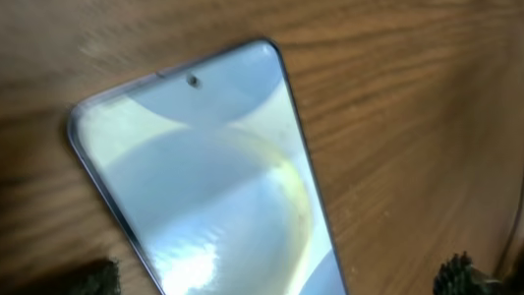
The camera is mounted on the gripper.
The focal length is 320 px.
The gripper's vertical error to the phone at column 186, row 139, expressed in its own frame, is 3.6 cm up.
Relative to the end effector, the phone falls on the left.
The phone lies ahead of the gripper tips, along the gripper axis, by 2.3 cm.
